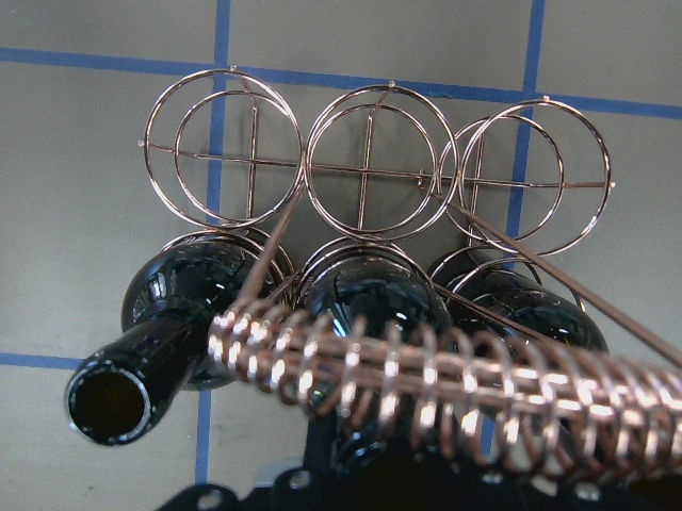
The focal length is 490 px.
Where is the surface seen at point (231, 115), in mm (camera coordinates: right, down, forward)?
(-88, -104, 375)

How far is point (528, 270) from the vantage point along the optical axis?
368 mm

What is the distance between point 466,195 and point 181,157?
0.732 ft

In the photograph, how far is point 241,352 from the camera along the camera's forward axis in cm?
6.7

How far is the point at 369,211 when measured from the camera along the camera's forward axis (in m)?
0.388

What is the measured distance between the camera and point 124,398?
13.9 centimetres

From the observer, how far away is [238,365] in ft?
0.223

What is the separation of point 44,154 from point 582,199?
1.381ft

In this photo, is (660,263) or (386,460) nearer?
(386,460)

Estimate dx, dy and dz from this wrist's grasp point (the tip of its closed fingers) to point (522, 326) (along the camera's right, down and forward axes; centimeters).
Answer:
(7.2, -2.5, 7.3)

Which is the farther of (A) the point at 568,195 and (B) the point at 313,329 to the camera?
(A) the point at 568,195

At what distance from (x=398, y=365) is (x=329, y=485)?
0.207 feet

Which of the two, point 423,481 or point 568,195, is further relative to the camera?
point 568,195

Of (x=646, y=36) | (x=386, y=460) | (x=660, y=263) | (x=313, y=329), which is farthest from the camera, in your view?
(x=660, y=263)

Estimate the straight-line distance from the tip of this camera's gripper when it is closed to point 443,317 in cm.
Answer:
5.2

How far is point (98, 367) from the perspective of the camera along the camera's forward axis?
13.7cm

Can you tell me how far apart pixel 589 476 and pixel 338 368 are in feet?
0.125

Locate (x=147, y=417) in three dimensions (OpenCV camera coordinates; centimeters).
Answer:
(-5.7, 4.7, 13.9)

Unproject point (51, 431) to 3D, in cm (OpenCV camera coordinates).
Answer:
(-24.6, 14.9, 40.8)

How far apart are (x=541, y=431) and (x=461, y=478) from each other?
5.8cm

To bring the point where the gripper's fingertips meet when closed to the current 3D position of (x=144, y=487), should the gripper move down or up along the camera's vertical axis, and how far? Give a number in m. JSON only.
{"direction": "down", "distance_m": 0.139}

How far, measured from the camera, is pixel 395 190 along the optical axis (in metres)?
0.386

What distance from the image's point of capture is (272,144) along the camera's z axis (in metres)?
0.379

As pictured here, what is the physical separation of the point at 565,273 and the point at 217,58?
1.048ft

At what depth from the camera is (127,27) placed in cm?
36.5

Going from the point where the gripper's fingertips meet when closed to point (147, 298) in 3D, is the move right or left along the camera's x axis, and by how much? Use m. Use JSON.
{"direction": "left", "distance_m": 0.098}

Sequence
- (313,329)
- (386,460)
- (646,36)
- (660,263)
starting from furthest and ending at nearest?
(660,263) > (646,36) > (386,460) > (313,329)
